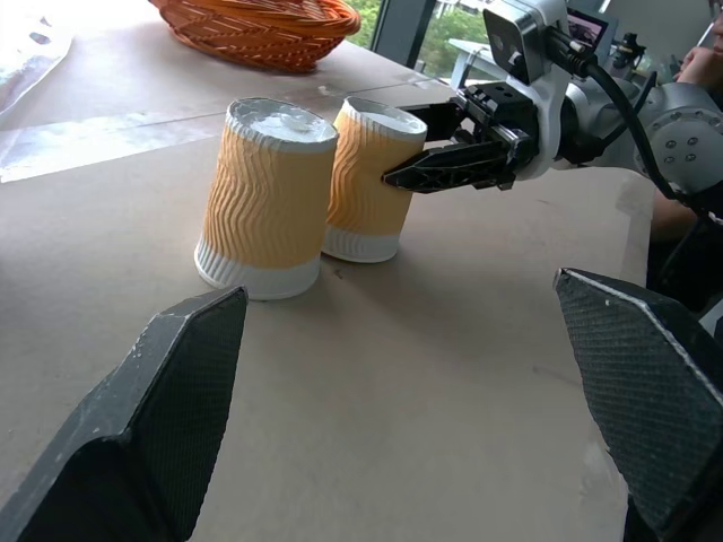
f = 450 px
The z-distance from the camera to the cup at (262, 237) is 21.5 cm.
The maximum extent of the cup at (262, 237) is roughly 9.7 cm.
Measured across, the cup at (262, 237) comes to 5.6 cm.
